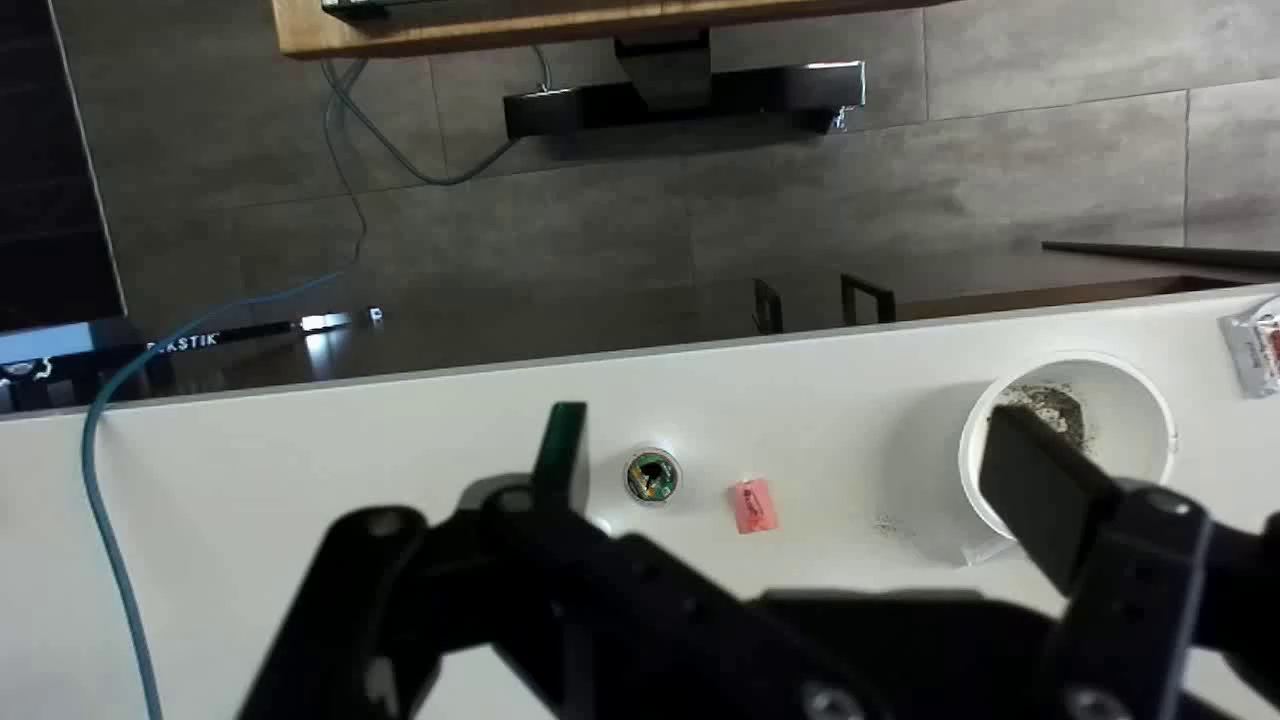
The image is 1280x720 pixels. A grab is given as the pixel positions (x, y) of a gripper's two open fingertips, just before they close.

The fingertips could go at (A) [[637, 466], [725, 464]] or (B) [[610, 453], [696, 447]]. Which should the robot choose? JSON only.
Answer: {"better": "B", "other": "finger_hits_object"}

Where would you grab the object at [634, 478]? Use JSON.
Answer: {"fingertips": [[615, 457], [693, 473]]}

